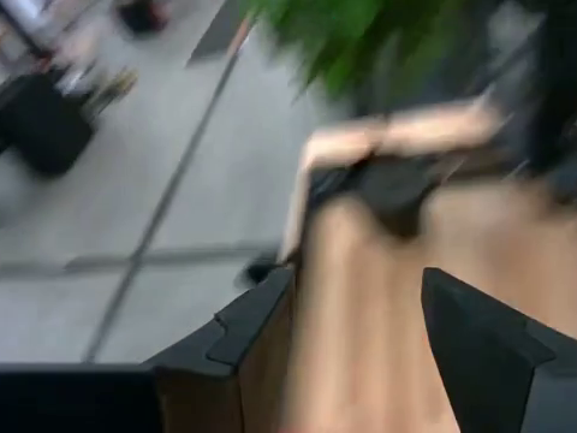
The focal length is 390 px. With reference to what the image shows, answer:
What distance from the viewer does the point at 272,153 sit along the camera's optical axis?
2.419 meters

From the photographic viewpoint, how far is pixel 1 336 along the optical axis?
7.309 ft

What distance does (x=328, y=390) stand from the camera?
18.02 inches

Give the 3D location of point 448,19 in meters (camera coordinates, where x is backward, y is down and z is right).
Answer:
(-0.326, -0.171, 0.140)

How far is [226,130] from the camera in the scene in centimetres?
277.6

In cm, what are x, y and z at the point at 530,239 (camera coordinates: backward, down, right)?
(-47.9, 3.1, 31.8)

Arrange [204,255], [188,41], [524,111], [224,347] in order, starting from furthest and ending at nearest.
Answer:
1. [188,41]
2. [204,255]
3. [524,111]
4. [224,347]

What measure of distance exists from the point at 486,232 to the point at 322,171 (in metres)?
0.293

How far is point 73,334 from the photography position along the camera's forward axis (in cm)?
202.5

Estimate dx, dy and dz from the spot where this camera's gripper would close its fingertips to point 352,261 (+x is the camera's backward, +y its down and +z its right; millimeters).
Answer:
(-459, 46, 74)

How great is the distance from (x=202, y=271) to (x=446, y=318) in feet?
6.471

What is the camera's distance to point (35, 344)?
6.839ft

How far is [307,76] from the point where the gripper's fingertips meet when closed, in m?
0.262

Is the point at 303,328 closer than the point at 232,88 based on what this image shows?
Yes

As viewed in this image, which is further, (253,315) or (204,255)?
(204,255)

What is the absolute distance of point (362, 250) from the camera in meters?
0.572

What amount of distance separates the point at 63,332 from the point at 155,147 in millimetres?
1443

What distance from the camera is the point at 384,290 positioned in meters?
0.516

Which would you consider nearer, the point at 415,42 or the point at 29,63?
the point at 415,42

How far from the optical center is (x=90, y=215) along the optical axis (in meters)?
2.689

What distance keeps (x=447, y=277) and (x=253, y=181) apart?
2236 millimetres

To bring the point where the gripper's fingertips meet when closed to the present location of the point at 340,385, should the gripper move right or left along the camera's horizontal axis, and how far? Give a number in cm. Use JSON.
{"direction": "right", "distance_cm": 4.1}

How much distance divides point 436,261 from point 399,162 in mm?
145

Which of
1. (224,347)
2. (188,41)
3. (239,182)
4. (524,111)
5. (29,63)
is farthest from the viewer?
(188,41)

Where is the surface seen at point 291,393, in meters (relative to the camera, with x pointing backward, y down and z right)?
(-0.474, 0.217, 0.004)

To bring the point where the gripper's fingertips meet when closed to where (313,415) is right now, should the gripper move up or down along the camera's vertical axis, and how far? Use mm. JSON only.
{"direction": "down", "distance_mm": 210}

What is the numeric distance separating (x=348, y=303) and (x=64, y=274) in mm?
2322
